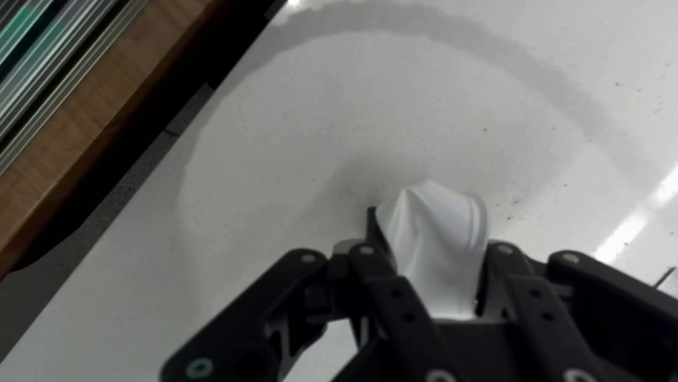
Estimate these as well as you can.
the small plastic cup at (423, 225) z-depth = 148 millimetres
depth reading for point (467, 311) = 137 millimetres
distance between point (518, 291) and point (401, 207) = 61 millimetres
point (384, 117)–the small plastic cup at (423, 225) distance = 56 millimetres
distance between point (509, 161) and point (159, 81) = 267 millimetres
